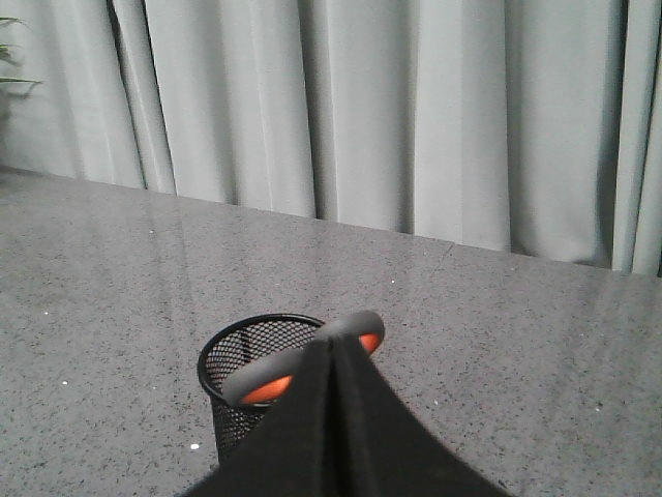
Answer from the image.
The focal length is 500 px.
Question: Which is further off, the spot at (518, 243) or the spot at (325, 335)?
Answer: the spot at (518, 243)

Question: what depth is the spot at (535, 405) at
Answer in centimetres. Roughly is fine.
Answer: 39 centimetres

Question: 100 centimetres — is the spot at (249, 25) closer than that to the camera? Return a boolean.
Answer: true

